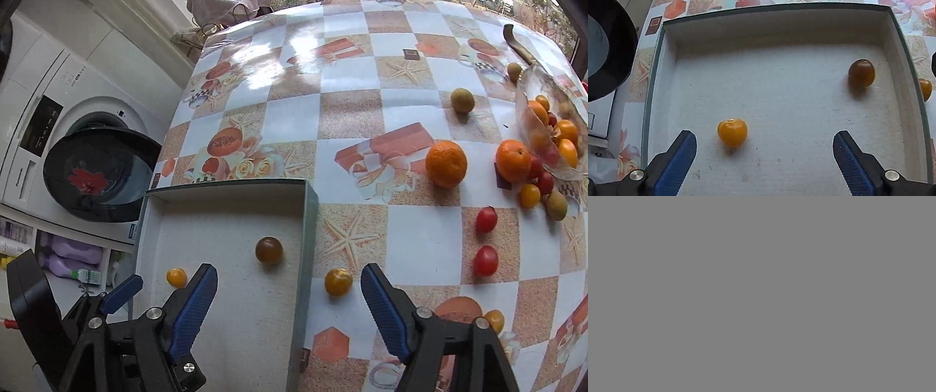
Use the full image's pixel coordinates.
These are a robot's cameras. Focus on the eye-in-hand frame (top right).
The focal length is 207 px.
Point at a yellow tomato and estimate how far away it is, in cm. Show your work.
Location: (732, 132)
Edge pixels: (718, 136), (747, 131)
Apparent span = √((747 - 718)² + (136 - 131)²) = 29 px
Actual span ≈ 2.1 cm
Depth = focal length · actual span / apparent span = 207 · 2.1 / 29 = 15.0 cm
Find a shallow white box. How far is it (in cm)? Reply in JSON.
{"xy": [898, 37], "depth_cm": 14.5}
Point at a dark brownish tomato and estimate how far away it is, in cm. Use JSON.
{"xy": [861, 73], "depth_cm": 14.8}
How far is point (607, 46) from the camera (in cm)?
43.8
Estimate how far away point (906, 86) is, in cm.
13.9
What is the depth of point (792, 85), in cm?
16.7
